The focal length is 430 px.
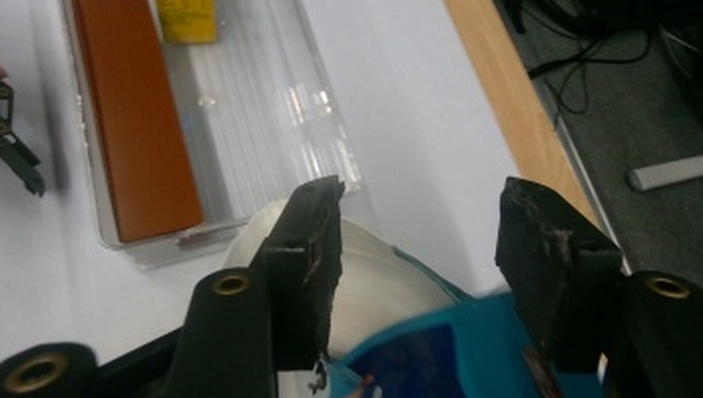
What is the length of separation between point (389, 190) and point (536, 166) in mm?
184

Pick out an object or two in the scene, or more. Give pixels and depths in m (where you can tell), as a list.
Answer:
- blue snack bag (455, 373): 0.135 m
- clear tray (285, 124)

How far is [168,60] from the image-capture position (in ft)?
1.206

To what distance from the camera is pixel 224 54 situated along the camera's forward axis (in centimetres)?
38.3

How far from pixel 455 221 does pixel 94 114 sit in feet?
0.934

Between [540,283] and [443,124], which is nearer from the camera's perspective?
[540,283]

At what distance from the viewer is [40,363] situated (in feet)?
0.185

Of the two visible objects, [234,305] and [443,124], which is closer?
[234,305]

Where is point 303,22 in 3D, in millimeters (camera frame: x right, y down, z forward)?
(-45, -168, 413)

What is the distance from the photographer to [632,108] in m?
1.417

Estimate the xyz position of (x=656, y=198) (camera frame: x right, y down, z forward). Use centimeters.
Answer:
(96.2, -0.3, 130.2)

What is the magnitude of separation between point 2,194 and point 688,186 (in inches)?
67.18

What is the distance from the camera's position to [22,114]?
1.078ft

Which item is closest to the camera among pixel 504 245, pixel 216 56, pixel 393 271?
pixel 504 245

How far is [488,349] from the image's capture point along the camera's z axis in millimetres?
126

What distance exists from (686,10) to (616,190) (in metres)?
0.863

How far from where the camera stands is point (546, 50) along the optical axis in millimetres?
1420

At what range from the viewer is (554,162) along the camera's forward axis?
0.462m
